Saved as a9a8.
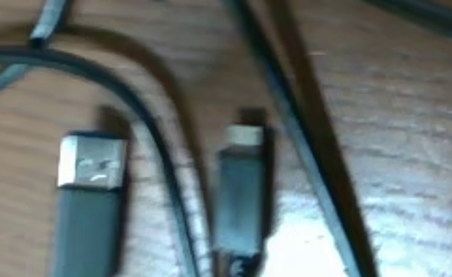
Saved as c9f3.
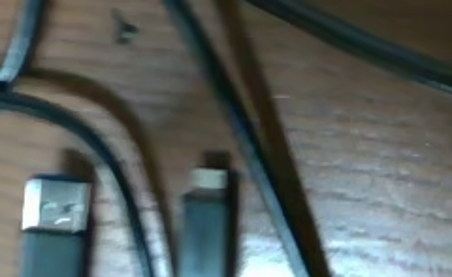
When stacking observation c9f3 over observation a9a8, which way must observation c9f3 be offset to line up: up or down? Up.
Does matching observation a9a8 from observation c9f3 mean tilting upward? No.
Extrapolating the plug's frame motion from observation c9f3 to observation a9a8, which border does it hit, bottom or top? Top.
